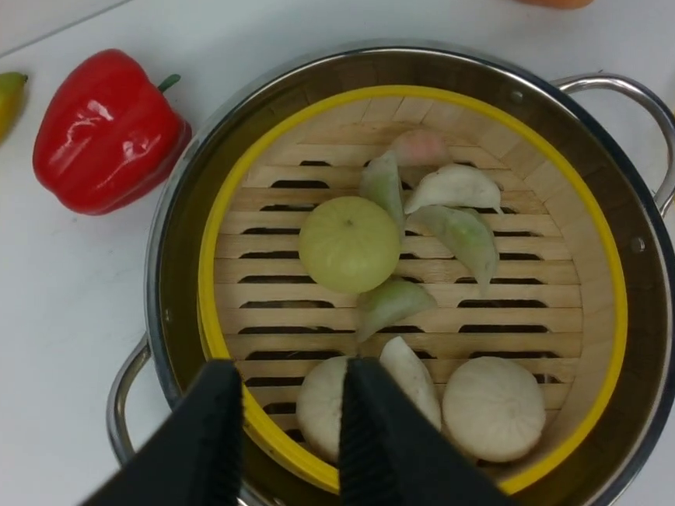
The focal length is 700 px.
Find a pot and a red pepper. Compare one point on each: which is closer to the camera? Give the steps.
Pot: at (589, 479), depth: about 34.4 cm
Red pepper: at (111, 141), depth: about 38.5 cm
Comparison: 34.4 < 38.5
Closer: pot
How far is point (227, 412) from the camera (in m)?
0.095
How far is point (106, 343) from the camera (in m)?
0.414
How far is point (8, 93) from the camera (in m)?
0.429
